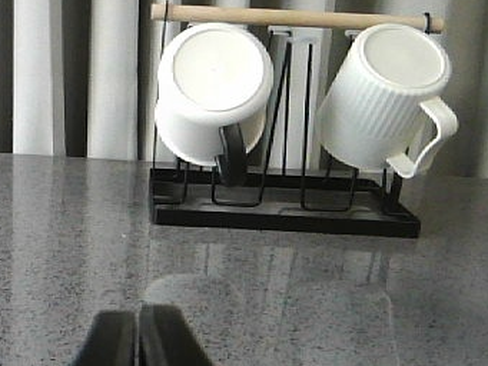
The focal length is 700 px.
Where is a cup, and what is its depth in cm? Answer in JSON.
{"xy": [394, 75], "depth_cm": 52.6}
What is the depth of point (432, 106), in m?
0.52
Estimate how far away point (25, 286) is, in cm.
46.2
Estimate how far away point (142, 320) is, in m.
0.11
